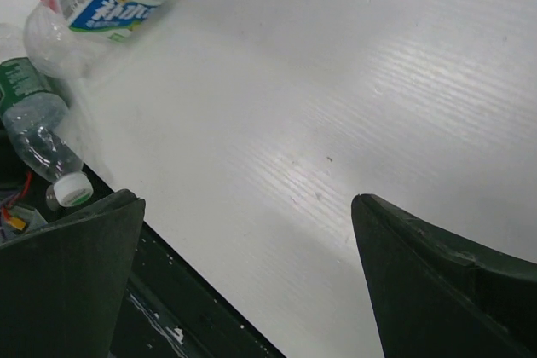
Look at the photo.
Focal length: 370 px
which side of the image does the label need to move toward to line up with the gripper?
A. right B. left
A
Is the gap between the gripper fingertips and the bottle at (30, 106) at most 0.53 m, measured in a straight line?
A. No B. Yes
B
